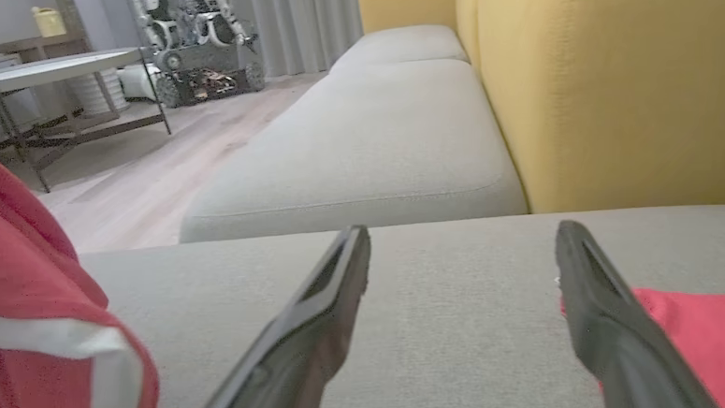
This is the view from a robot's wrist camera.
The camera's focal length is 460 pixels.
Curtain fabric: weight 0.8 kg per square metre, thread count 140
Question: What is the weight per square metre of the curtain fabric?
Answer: 0.8 kg

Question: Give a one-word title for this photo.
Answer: Lounge

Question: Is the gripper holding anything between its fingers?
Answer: No, the gripper is open with nothing between its fingers.

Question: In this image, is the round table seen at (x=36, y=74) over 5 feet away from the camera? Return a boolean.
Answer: True

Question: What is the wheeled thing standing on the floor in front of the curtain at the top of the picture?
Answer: a robot

